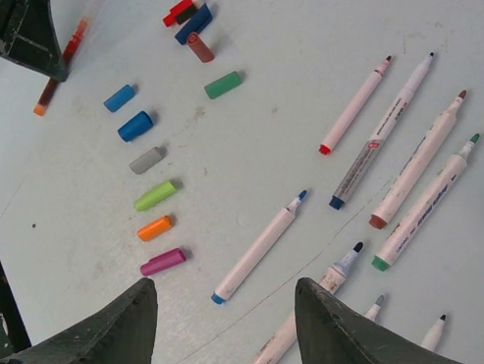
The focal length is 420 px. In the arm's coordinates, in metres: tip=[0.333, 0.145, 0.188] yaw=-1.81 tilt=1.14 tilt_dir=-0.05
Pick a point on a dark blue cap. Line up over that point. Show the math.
Dark blue cap: at (140, 123)
Going straight down, the gripper lands at: (322, 308)
Offset right in the image ≈ -0.153 m
Offset up in the image ≈ 0.172 m
Image right, in the arm's axes = (cos(yaw), sin(yaw)) = (cos(-1.81), sin(-1.81)) = (-0.237, -0.972)
Image up, in the arm's axes = (-sin(yaw), cos(yaw)) = (0.972, -0.237)
Move = offset right × image right + offset up × image up = -0.153 × (-0.237, -0.972) + 0.172 × (0.972, -0.237) = (0.203, 0.108) m
New position = tip + move = (0.333, 0.145) + (0.203, 0.108) = (0.536, 0.253) m
Length of the move = √(0.203² + 0.108²) = 0.230 m
Lined up already (within 0.02 m)? 0.230 ≥ 0.02, so no
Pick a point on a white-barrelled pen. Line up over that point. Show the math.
White-barrelled pen: at (435, 330)
Going straight down, the gripper lands at: (322, 308)
Offset right in the image ≈ 0.073 m
Offset up in the image ≈ -0.017 m
Image right, in the arm's axes = (cos(yaw), sin(yaw)) = (cos(-1.81), sin(-1.81)) = (-0.237, -0.972)
Image up, in the arm's axes = (-sin(yaw), cos(yaw)) = (0.972, -0.237)
Move = offset right × image right + offset up × image up = 0.073 × (-0.237, -0.972) + (-0.017) × (0.972, -0.237) = (-0.034, -0.067) m
New position = tip + move = (0.333, 0.145) + (-0.034, -0.067) = (0.299, 0.078) m
Length of the move = √((-0.034)² + (-0.067)²) = 0.075 m
Lined up already (within 0.02 m)? 0.075 ≥ 0.02, so no
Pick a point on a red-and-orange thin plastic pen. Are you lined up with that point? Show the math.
Red-and-orange thin plastic pen: at (39, 110)
Going straight down, the gripper lands at: (322, 308)
Offset right in the image ≈ -0.289 m
Offset up in the image ≈ 0.218 m
Image right, in the arm's axes = (cos(yaw), sin(yaw)) = (cos(-1.81), sin(-1.81)) = (-0.237, -0.972)
Image up, in the arm's axes = (-sin(yaw), cos(yaw)) = (0.972, -0.237)
Move = offset right × image right + offset up × image up = -0.289 × (-0.237, -0.972) + 0.218 × (0.972, -0.237) = (0.280, 0.229) m
New position = tip + move = (0.333, 0.145) + (0.280, 0.229) = (0.613, 0.374) m
Length of the move = √(0.280² + 0.229²) = 0.362 m
Lined up (within 0.02 m)? 0.362 ≥ 0.02, so no
